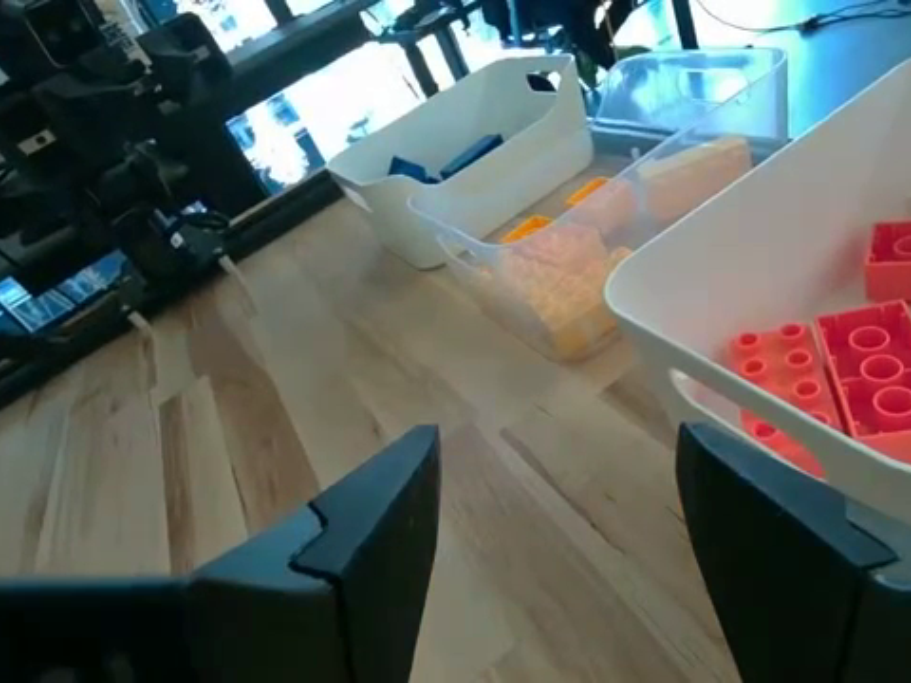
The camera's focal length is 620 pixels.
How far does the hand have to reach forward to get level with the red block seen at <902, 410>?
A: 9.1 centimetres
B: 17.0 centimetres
A
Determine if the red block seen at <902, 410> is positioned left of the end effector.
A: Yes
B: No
B
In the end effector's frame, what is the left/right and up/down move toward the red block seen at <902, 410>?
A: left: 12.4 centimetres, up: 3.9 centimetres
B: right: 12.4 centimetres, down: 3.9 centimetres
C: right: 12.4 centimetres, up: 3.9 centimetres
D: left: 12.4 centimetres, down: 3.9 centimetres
B
